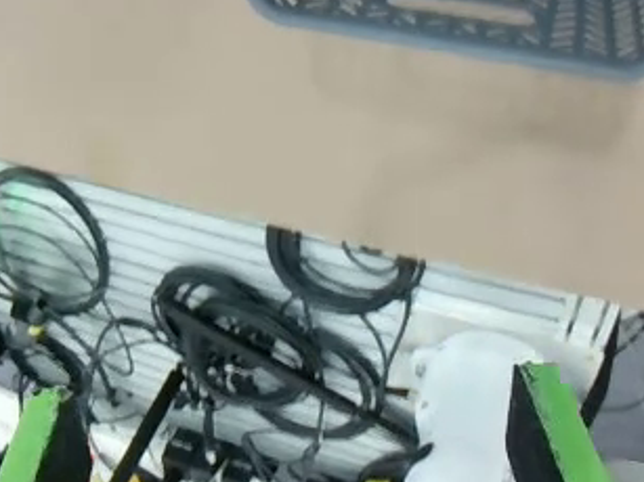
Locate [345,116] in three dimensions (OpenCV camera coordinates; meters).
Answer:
(0.017, -0.094, 0.573)

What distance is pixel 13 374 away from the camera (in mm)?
1248

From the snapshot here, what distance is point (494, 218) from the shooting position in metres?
0.586

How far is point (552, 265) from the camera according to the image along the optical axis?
1.948 ft

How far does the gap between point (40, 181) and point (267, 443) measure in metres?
0.506

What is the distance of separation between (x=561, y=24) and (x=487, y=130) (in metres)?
0.157

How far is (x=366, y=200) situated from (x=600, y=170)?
0.190 metres

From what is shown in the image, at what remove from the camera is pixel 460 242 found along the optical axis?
610mm

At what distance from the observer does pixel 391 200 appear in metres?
0.608

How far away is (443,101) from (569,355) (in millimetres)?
416

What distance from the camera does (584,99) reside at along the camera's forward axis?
499mm

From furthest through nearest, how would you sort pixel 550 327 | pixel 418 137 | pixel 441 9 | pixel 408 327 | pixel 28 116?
pixel 408 327, pixel 550 327, pixel 28 116, pixel 418 137, pixel 441 9

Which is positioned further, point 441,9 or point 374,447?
point 374,447

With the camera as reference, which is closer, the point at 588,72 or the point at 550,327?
the point at 588,72

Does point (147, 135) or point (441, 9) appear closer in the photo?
point (441, 9)

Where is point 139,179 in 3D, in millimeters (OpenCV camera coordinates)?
(-169, -56, 691)

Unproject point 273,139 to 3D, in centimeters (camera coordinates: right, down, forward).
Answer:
(-3.9, -8.1, 60.9)

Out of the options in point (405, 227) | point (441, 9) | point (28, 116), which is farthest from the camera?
point (28, 116)

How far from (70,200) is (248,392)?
358 millimetres

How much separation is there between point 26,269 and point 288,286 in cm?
44.6

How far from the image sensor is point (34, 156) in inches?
28.43

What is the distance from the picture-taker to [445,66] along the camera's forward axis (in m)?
0.520

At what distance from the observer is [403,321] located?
0.864 m
